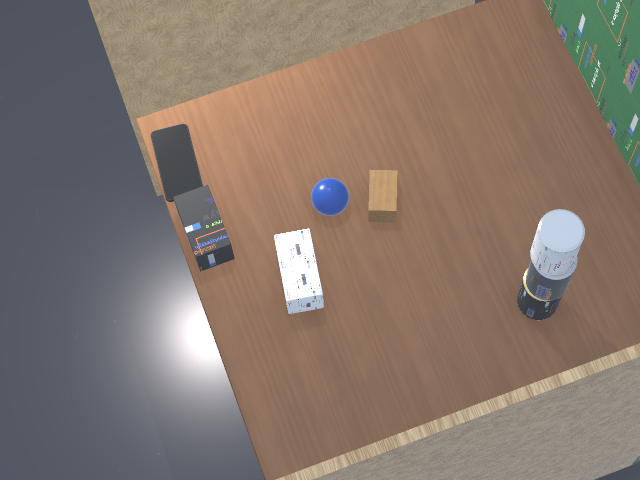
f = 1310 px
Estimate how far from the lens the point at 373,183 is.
around 2.42 m
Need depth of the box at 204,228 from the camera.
around 2.37 m
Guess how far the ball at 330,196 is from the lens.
around 2.40 m
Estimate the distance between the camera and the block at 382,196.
around 2.41 m
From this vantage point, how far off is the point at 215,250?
around 2.36 m
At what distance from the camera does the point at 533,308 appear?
around 2.31 m
